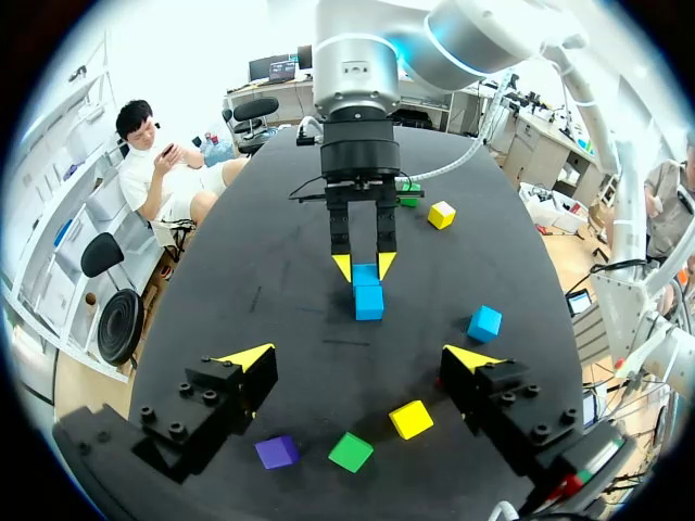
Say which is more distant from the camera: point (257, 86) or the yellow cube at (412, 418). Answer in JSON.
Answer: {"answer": "point (257, 86)"}
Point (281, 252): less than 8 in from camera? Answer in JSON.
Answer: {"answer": false}
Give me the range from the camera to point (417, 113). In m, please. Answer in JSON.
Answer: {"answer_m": 2.299}
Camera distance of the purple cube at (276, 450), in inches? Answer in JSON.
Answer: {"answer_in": 5.9}
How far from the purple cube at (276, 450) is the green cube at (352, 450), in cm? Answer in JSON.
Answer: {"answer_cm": 7.1}
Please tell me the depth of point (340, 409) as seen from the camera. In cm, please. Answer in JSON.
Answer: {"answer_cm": 20.5}
